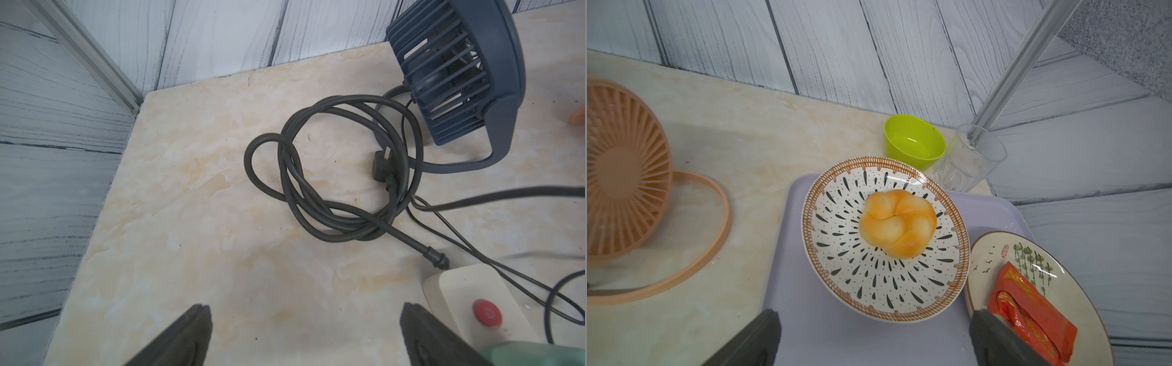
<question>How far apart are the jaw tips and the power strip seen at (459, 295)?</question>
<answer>13.0 cm.</answer>
